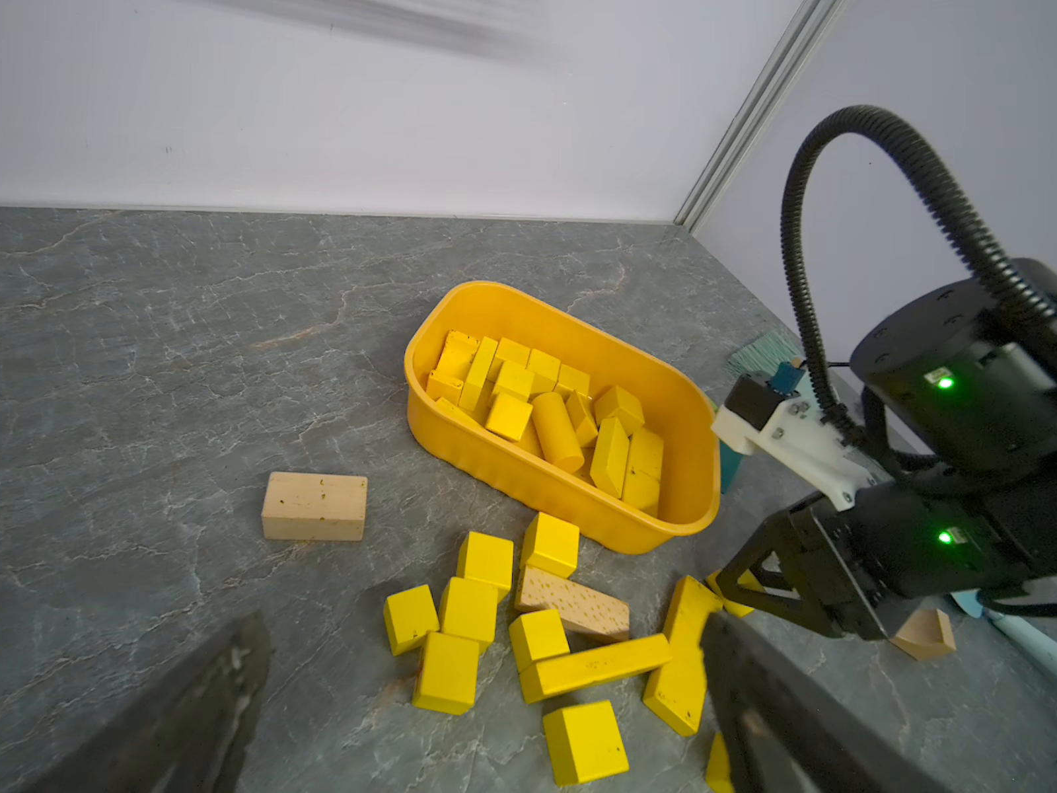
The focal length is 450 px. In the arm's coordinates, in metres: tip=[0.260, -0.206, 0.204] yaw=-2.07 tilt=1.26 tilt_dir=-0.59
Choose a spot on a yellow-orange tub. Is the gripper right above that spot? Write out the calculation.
Yellow-orange tub: pixel (518, 481)
Where the gripper would land: (372, 768)
Error right in the picture ≈ 0.075 m
Error up in the picture ≈ 0.148 m
Picture right, in the arm's axes = (cos(yaw), sin(yaw)) = (cos(-2.07), sin(-2.07)) = (-0.479, -0.878)
Picture up, in the arm's axes = (-sin(yaw), cos(yaw)) = (0.878, -0.479)
Move = error right × picture right + error up × picture up = 0.075 × (-0.479, -0.878) + 0.148 × (0.878, -0.479) = (0.094, -0.137) m
New position = tip + move = (0.260, -0.206) + (0.094, -0.137) = (0.354, -0.343) m
Length of the move = √(0.094² + (-0.137)²) = 0.166 m
Lined up (within 0.02 m)? 0.166 ≥ 0.02, so no
